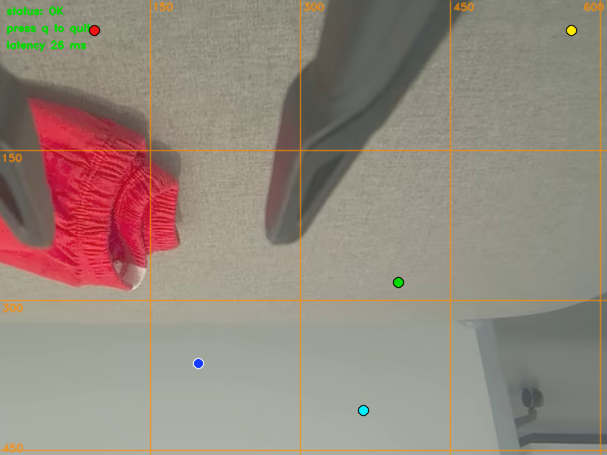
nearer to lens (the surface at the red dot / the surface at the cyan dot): the surface at the red dot
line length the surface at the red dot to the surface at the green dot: 31 cm
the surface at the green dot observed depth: 46 cm
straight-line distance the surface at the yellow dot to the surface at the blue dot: 67 cm
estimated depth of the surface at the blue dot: 81 cm
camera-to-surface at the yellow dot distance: 27 cm
